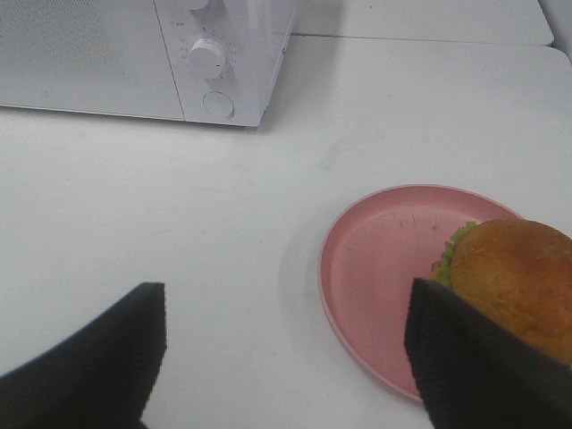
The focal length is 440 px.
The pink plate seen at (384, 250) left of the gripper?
no
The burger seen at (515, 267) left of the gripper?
no
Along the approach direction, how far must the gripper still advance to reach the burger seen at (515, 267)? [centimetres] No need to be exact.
15
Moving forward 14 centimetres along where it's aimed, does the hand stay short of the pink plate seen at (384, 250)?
yes
